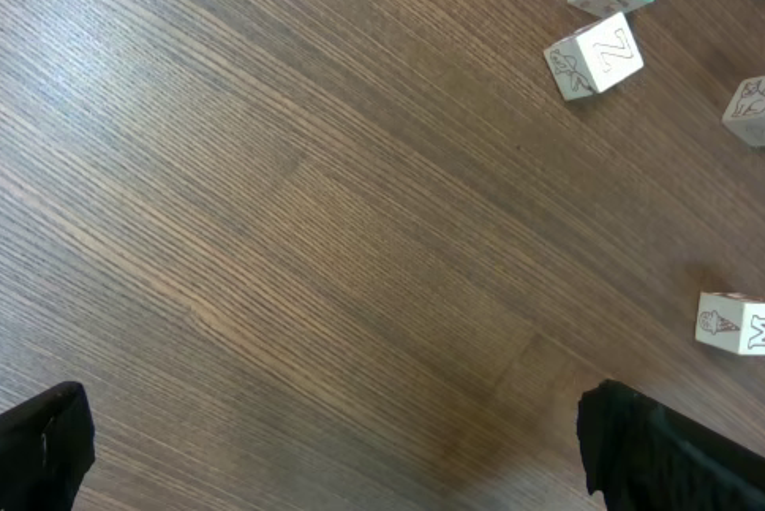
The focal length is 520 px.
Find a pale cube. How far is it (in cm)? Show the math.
Pixel: (742, 320)
Opposite edges: (736, 354), (744, 296)
Span in pixels = sqrt((744 - 736)^2 + (354 - 296)^2) = 59 px
Physical span: about 3.3 cm
Distance = focal length * physical span / span in pixels = 520 * 3.3 / 59 = 29.1 cm
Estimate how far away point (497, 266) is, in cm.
28.1
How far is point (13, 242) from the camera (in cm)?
23.1
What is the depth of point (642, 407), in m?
0.08
